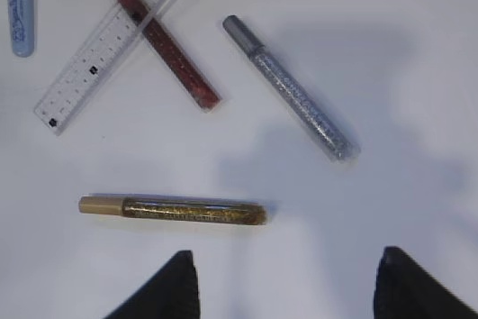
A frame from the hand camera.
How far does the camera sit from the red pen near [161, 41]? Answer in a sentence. Its depth is about 0.314 m.
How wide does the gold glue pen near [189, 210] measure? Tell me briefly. Looks like 0.015 m.
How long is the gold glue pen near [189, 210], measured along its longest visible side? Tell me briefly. Best guess, 0.130 m.
